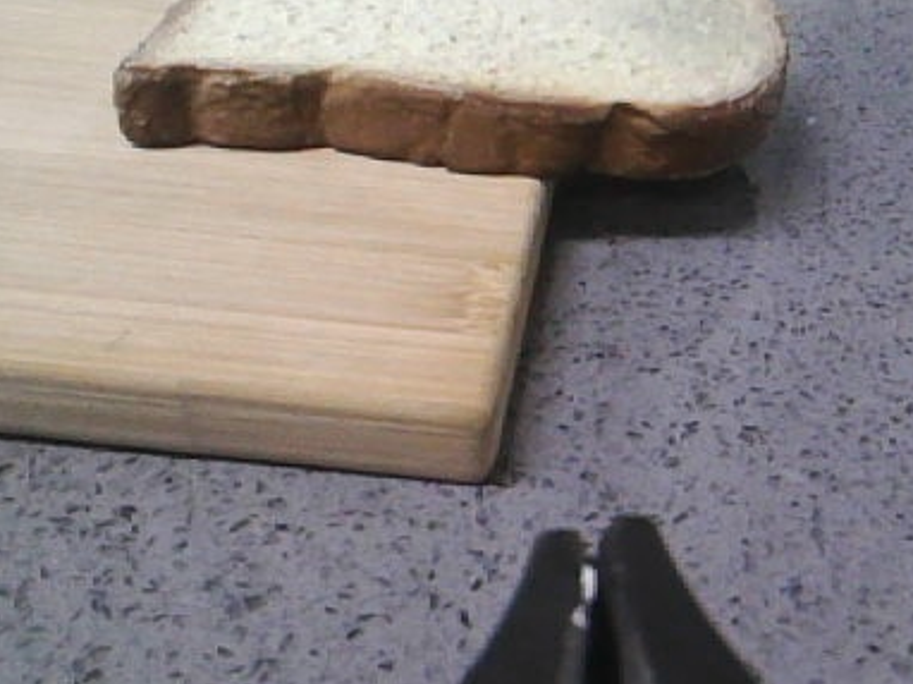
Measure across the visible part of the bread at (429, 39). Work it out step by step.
Real size ≈ 13.6 cm
Edges: (166, 18), (785, 68)
Size in pixels = √((785 - 166)² + (68 - 18)²) = 621 px
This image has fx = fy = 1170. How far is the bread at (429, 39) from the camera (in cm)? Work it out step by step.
Depth = focal length × real size / size in pixels = 1170 × 13.6 / 621 = 25.6 cm
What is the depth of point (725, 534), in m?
0.19
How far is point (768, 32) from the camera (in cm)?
27.8
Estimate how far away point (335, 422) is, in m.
0.19
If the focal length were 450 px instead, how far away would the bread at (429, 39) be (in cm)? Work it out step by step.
Depth = focal length × real size / size in pixels = 450 × 13.6 / 621 = 9.9 cm
